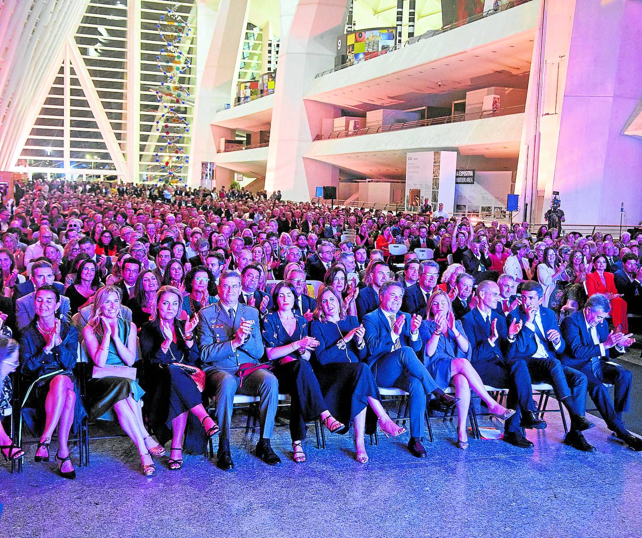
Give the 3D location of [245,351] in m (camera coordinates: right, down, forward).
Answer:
(-0.54, 0.59, 4.82)

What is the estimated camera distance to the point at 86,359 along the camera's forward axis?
15.0 ft

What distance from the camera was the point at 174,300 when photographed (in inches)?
179

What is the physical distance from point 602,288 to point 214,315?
5.08 metres

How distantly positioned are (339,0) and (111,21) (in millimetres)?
34551

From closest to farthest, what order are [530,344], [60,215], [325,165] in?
[530,344] < [60,215] < [325,165]

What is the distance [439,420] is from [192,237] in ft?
18.6

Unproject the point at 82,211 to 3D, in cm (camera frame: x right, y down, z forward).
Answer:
(-631, -152, 1769)

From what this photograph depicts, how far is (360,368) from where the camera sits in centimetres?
466

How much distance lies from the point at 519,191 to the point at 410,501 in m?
18.2

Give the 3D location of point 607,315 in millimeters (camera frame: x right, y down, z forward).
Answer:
(2316, 380, 5406)

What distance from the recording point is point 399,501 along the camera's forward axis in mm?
3982

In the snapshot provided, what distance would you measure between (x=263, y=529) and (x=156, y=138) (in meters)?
61.6

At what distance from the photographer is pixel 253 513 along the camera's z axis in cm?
378

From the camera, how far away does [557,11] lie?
18.8 m

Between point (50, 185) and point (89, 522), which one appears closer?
point (89, 522)

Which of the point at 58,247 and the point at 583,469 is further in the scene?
the point at 58,247

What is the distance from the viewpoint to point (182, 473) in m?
4.28

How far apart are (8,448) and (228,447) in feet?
4.42

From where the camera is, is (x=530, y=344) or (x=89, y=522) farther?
(x=530, y=344)

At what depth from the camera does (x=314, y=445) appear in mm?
4879

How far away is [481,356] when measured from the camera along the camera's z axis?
5.14 m

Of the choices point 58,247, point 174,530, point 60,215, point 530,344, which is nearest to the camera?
point 174,530
